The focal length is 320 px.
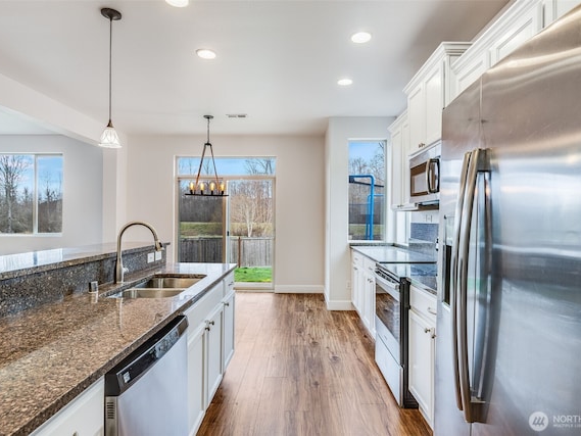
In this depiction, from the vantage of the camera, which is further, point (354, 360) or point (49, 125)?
point (49, 125)

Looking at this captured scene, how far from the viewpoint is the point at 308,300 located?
5296mm

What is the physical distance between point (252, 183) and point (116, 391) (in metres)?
5.19

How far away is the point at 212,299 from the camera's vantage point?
2111 millimetres

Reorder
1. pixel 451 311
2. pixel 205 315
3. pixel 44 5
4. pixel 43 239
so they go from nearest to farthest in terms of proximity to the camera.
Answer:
1. pixel 451 311
2. pixel 205 315
3. pixel 44 5
4. pixel 43 239

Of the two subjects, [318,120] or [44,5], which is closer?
[44,5]

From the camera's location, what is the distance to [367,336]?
3686mm

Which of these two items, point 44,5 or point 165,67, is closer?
point 44,5

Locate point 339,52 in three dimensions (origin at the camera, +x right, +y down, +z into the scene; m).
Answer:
(0.44, -1.48, 2.88)

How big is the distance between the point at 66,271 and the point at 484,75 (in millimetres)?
2009

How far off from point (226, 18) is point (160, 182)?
4.10 metres

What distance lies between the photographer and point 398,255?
3484 mm

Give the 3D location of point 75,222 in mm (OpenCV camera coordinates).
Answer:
(-3951, 75, 6009)

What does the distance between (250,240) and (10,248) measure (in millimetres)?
4463

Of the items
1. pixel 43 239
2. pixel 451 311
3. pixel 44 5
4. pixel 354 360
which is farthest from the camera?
pixel 43 239

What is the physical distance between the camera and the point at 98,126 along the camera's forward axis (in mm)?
5259

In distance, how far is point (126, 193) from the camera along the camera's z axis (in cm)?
594

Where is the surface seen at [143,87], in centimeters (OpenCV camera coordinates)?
(-168, -150, 373)

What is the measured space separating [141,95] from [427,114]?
3.32 metres

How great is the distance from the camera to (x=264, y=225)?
19.7 ft

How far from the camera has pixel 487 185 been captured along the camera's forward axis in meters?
0.97

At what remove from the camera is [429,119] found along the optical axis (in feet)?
8.26

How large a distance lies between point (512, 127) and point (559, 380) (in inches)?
25.0
